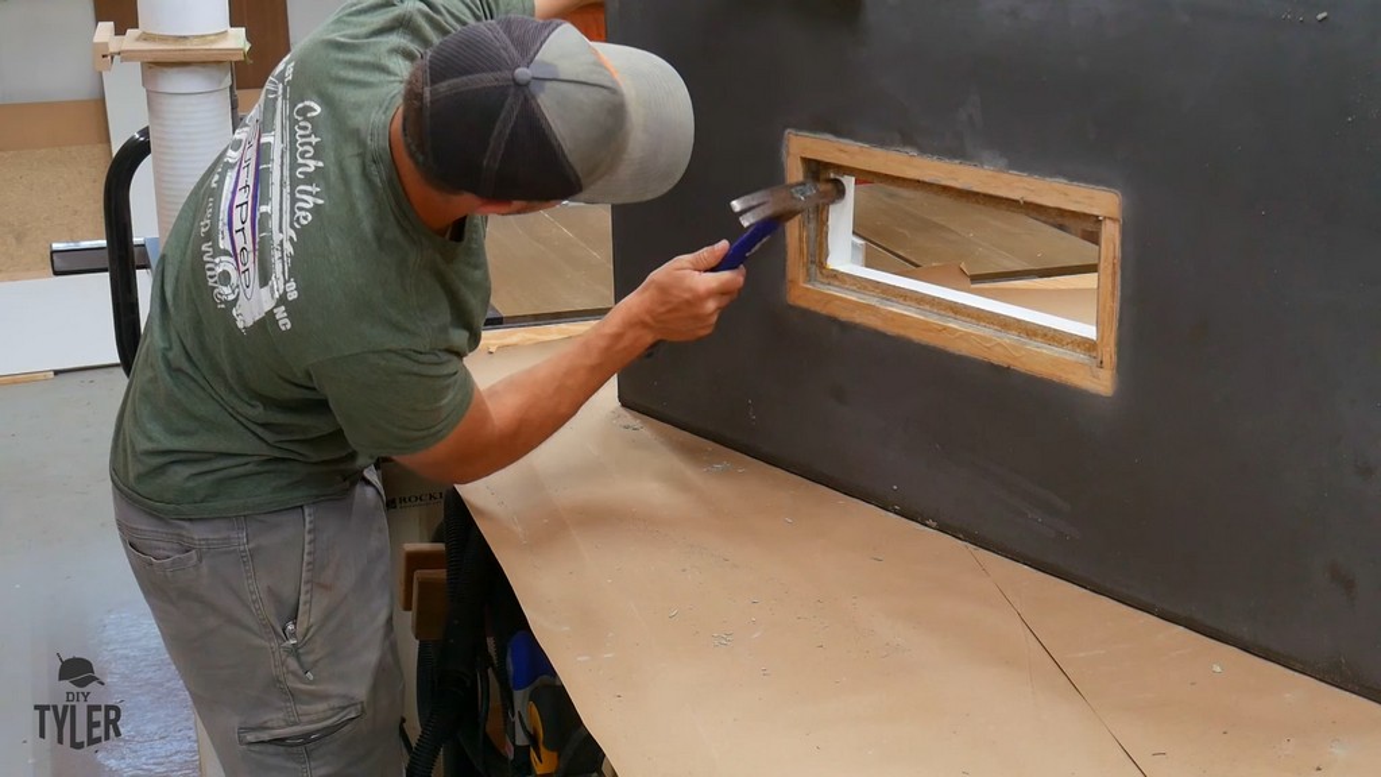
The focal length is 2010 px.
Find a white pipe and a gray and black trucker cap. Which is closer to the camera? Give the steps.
White pipe: pixel (184, 128), depth: about 307.5 cm
Gray and black trucker cap: pixel (553, 116), depth: about 223.2 cm
Comparison: 223.2 < 307.5
Closer: gray and black trucker cap
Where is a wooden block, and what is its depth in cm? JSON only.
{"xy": [184, 47], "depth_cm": 302.0}
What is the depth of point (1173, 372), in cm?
255.2
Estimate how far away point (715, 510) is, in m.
2.945
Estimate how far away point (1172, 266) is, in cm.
252.2
